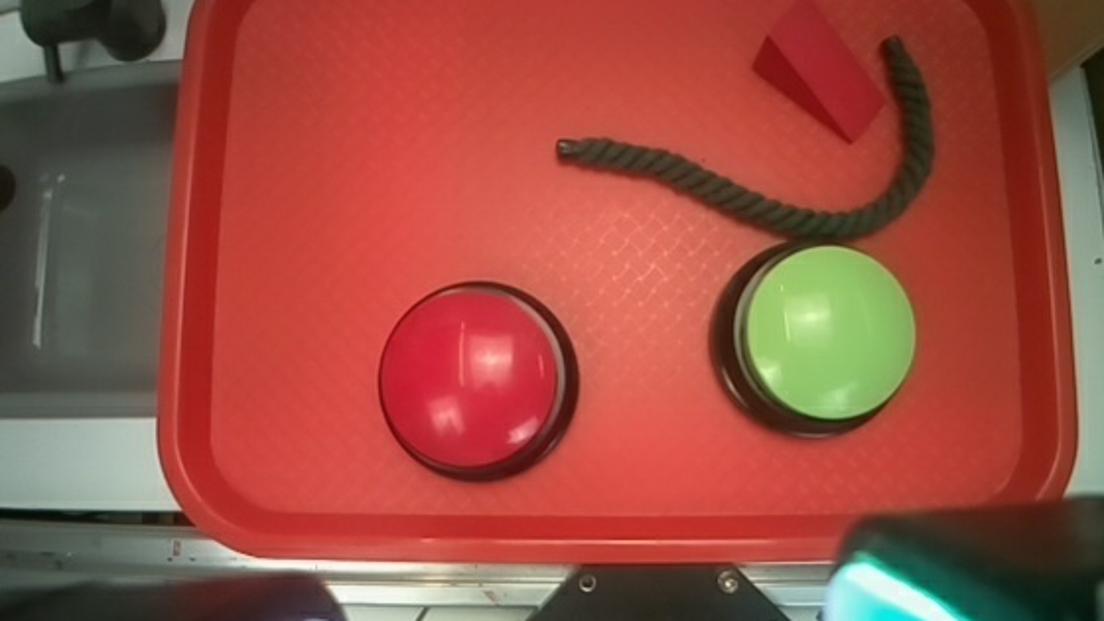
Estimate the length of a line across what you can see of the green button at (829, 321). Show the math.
Actual size ≈ 7.3 cm
Edge pixels: (829, 245), (829, 418)
Apparent size = 418 − 245 = 173 px
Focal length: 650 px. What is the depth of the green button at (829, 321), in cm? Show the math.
Depth = focal length × actual size / apparent size = 650 × 7.3 / 173 = 27.4 cm
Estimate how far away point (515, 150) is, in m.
0.307
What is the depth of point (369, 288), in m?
0.302
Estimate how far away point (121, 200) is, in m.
0.316
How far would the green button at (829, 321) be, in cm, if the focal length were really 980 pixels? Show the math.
Depth = focal length × actual size / apparent size = 980 × 7.3 / 173 = 41.4 cm
